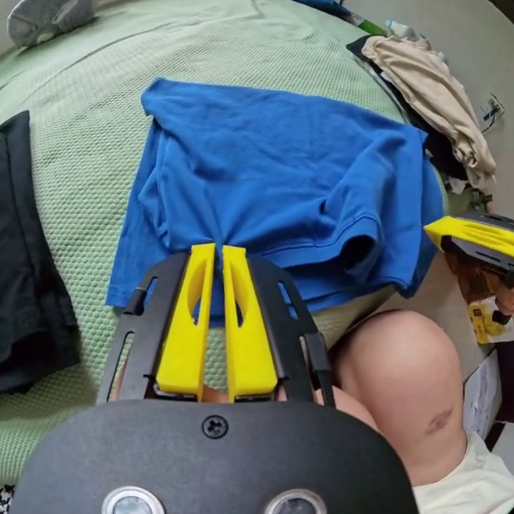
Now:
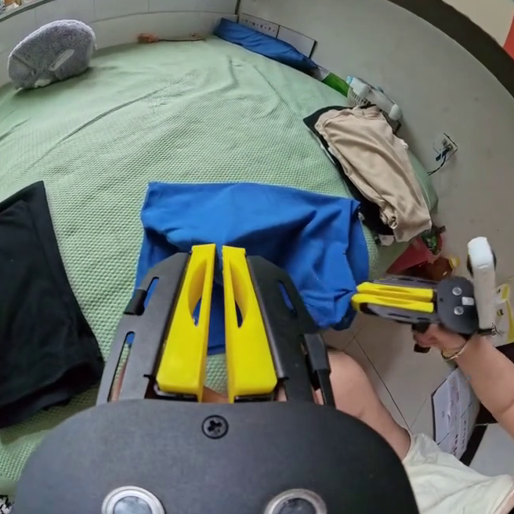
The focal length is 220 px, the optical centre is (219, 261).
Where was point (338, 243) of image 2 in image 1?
[408, 174]
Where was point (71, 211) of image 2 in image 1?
[55, 136]
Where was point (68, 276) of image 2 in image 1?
[40, 211]
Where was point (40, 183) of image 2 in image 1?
[24, 113]
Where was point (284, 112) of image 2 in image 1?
[322, 38]
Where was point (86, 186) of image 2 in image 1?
[77, 108]
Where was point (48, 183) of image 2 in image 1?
[35, 114]
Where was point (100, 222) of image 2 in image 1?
[89, 142]
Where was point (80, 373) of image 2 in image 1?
[36, 349]
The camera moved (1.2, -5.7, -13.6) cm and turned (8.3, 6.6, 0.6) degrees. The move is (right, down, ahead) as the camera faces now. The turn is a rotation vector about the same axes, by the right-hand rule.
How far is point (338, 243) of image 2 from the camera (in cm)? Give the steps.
Match in image 1: (408, 174)
Lens distortion: too large to triangulate
Estimated depth ≈ 42.0 cm
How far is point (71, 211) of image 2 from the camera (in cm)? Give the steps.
Match in image 1: (55, 136)
Lens distortion: too large to triangulate
Estimated depth ≈ 39.3 cm
